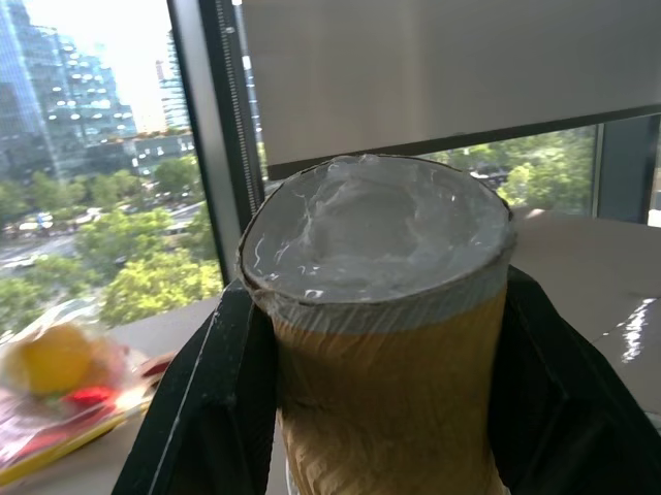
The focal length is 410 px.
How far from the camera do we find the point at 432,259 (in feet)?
0.208

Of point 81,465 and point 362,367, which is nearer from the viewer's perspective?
point 362,367

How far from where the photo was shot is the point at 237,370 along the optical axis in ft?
0.198

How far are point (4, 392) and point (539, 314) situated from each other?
45.3 cm

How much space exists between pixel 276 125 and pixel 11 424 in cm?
62.8

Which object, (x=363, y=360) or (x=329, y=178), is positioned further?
(x=329, y=178)

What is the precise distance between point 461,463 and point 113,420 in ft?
1.205

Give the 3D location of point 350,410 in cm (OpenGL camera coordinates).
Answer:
(0.3, -2.7, -6.7)

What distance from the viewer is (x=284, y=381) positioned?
0.073 metres

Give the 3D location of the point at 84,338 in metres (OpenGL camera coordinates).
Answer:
(-0.231, -0.084, -0.376)

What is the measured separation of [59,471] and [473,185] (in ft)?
1.233

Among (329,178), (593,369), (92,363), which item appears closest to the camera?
(593,369)

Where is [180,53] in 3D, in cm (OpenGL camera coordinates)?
(-31.1, 40.5, -82.9)

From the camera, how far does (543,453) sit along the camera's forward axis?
6.1 cm

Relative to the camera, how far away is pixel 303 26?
0.762 meters

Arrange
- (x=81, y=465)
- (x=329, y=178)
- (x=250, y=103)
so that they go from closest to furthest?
(x=329, y=178) < (x=81, y=465) < (x=250, y=103)

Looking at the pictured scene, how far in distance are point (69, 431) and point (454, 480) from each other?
0.371 meters

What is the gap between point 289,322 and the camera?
2.55 inches

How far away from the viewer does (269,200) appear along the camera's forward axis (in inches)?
3.29

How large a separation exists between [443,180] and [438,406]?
0.137ft

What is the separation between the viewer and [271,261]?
0.230ft

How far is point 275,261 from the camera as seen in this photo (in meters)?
0.070
